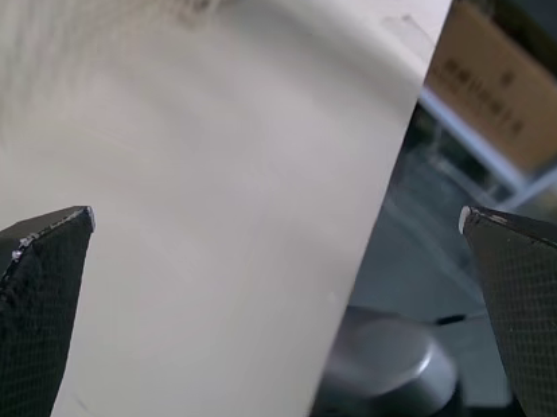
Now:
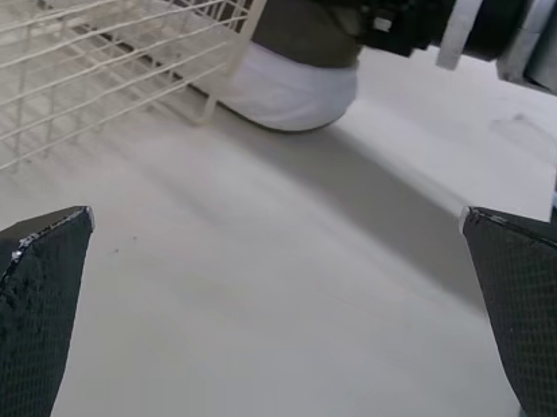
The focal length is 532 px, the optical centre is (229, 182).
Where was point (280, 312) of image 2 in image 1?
[206, 146]
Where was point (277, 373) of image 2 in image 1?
[204, 187]
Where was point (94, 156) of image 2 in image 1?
[52, 4]
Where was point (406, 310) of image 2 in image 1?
[300, 155]
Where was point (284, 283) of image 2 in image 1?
[210, 125]
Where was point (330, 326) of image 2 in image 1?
[243, 160]
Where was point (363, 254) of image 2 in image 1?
[271, 112]
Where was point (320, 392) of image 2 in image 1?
[234, 203]
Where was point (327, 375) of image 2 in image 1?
[239, 193]
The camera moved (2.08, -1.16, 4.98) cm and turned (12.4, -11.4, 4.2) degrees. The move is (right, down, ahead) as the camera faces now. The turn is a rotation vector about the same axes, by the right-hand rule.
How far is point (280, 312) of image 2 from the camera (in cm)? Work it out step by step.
Match in image 1: (206, 146)
Lens distortion: small
Corrected for the turn = (206, 146) rotated by (-12.4, 11.4, -4.2) degrees = (315, 260)
Disparity in y = 260 - 312 = -52 px
Pixels from centre = 260 - 182 = 78 px
Depth = (focal length · move down - pixels from centre · move ahead) / disparity = (532 · (-1.16) - 78 · 4.98) / (-52) = (-617.12 - 388.44) / (-52) = -1005.56 / (-52) = 19.3 cm
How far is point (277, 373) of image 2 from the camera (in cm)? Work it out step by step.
Match in image 1: (204, 187)
Lens distortion: small
Corrected for the turn = (204, 187) rotated by (-12.4, 11.4, -4.2) degrees = (316, 303)
Disparity in y = 303 - 373 = -70 px
Pixels from centre = 303 - 182 = 121 px
Depth = (focal length · move down - pixels from centre · move ahead) / disparity = (532 · (-1.16) - 121 · 4.98) / (-70) = (-617.12 - 602.58) / (-70) = -1219.7 / (-70) = 17.4 cm
